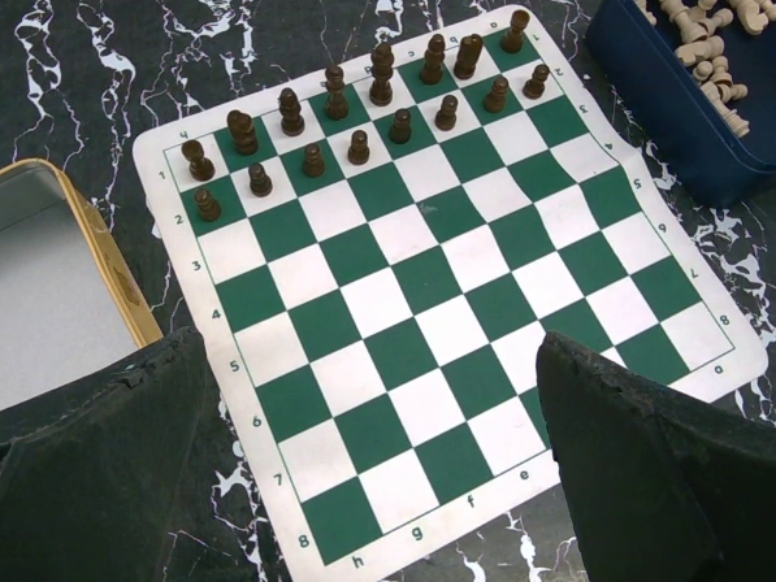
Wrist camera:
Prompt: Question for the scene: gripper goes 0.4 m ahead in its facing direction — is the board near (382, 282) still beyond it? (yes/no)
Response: No.

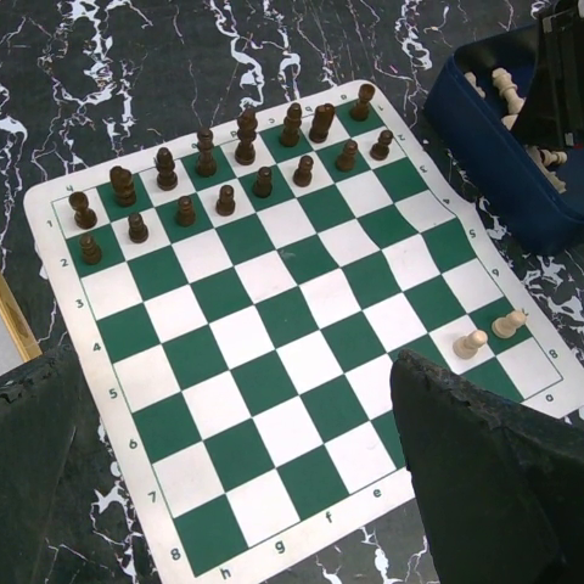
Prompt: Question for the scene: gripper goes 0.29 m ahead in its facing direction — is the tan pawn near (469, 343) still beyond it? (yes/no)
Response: No.

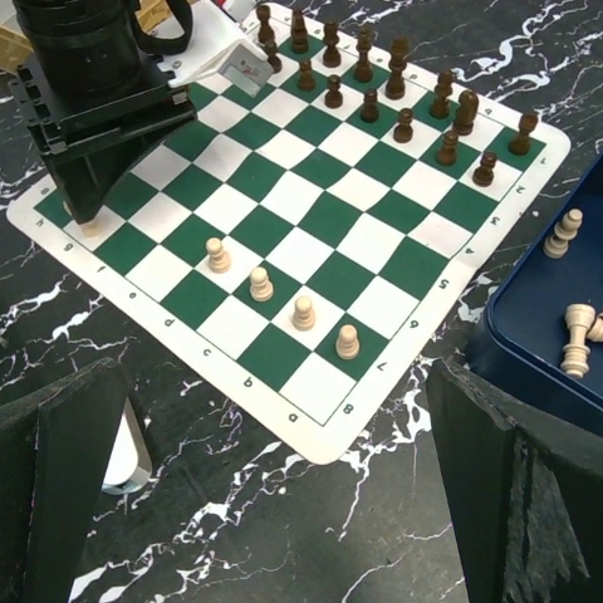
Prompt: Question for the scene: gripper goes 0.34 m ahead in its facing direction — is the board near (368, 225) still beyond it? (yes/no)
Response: No.

